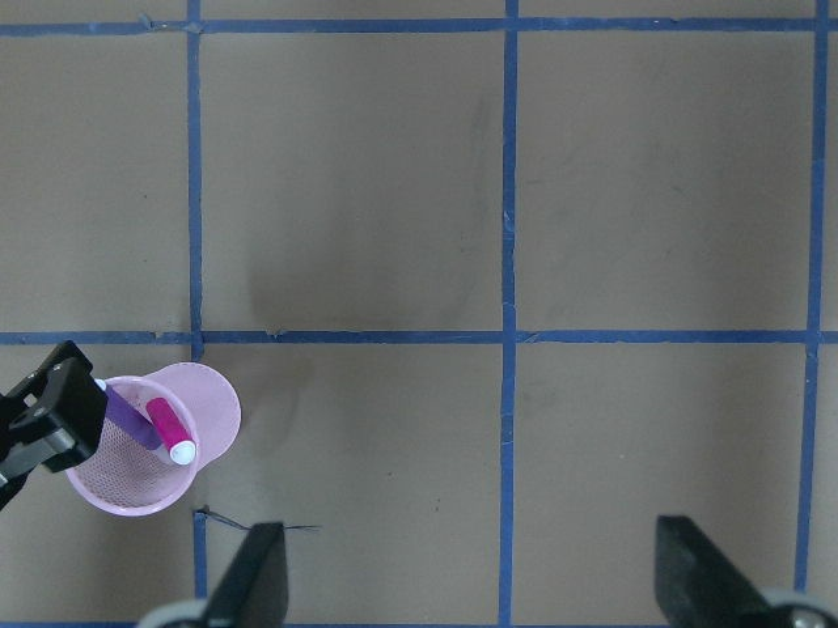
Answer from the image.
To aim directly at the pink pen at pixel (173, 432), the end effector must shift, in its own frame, down.
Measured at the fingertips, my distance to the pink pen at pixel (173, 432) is 28 centimetres.
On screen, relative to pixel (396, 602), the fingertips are higher.
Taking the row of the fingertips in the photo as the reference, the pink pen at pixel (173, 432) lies above it.
